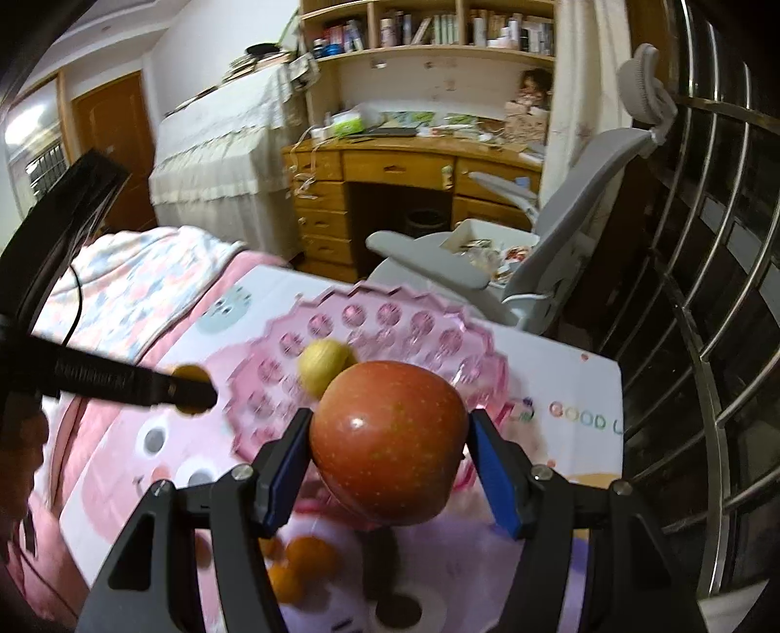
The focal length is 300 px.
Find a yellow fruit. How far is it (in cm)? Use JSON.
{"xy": [323, 359], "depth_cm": 28.6}
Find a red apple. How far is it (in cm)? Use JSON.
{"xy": [388, 431], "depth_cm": 9.1}
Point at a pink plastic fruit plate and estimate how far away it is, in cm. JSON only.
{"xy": [399, 324], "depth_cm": 36.5}
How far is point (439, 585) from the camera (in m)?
0.194
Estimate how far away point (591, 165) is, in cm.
38.3
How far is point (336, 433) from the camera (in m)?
0.095
